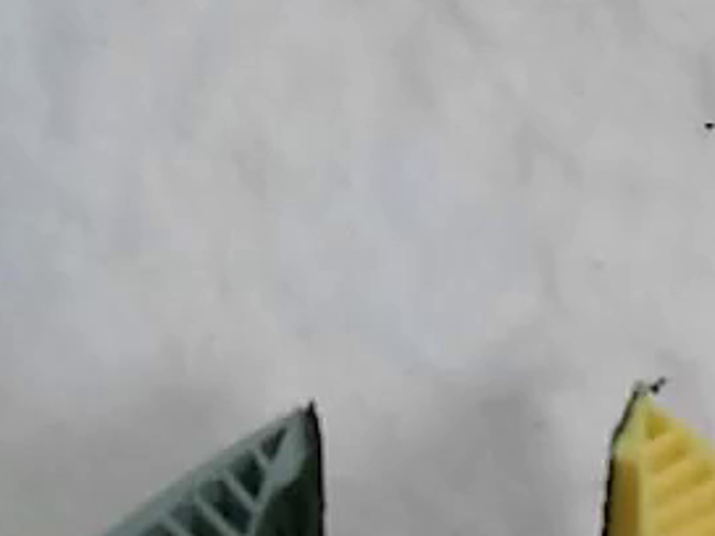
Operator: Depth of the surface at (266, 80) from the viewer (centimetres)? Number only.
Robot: 15
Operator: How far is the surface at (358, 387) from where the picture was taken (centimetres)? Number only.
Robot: 15
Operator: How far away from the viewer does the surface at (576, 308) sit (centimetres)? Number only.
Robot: 14
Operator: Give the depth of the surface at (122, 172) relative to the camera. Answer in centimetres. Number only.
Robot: 16
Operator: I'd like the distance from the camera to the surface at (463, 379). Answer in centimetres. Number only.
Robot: 14
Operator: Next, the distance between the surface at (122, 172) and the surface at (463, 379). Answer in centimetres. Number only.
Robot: 5
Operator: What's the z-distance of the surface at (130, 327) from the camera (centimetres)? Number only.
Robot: 15
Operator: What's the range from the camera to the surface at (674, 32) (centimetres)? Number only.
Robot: 14
